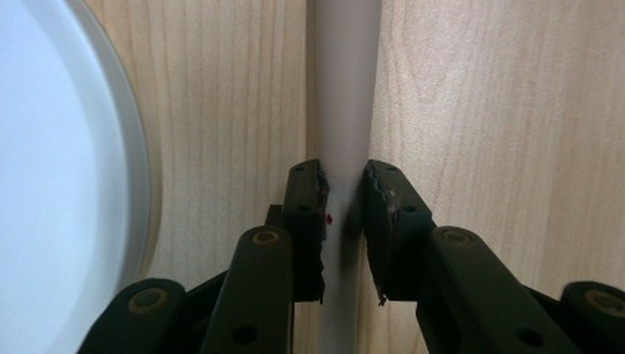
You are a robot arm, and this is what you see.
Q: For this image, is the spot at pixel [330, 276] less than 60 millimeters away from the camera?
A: Nope.
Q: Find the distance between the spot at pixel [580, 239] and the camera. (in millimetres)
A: Maybe 115 millimeters.
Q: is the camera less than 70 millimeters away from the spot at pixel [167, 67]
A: Nope.
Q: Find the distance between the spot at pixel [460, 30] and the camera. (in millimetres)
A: Close to 110 millimeters.
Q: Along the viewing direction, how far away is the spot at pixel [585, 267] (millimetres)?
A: Approximately 116 millimeters.
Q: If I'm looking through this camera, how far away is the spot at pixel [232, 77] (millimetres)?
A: Approximately 117 millimeters.
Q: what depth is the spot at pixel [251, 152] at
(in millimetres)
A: 118 millimeters, roughly.
